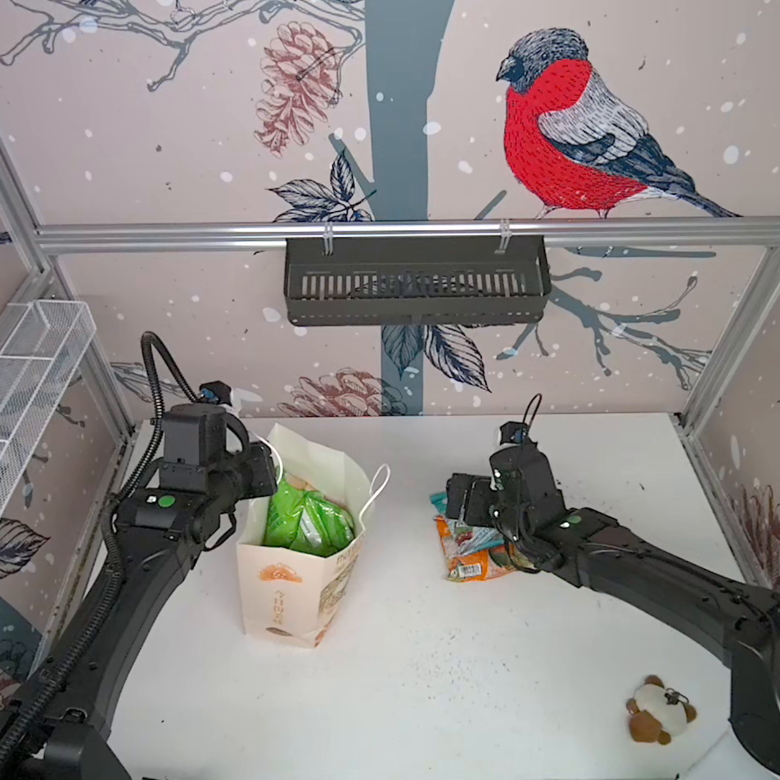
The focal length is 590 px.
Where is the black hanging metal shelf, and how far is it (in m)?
(368, 285), 1.068 m
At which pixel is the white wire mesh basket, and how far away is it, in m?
(50, 337), 0.934 m
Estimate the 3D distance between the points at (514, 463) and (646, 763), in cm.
47.9
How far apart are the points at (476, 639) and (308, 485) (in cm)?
35.6
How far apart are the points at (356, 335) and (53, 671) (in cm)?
82.3
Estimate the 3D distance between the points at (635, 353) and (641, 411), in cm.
14.6
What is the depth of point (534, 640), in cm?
93.8
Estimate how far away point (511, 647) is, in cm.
92.6
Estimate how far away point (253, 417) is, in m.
1.257
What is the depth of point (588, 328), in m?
1.115
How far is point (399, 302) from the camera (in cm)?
106.6
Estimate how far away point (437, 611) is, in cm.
95.5
